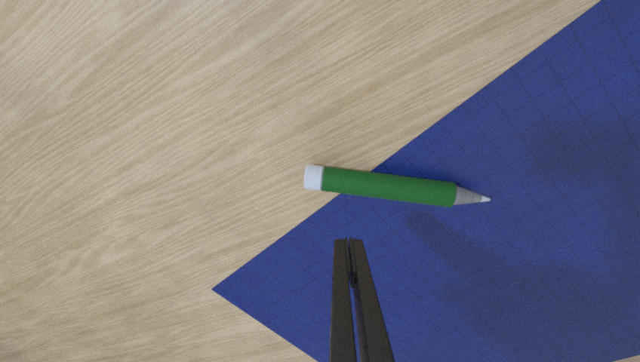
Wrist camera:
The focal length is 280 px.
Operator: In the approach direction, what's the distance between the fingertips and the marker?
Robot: It's 4.6 centimeters.
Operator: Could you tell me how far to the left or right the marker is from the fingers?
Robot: Around 2.7 centimeters to the right.
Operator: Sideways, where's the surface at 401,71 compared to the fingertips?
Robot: About 3.0 centimeters to the right.
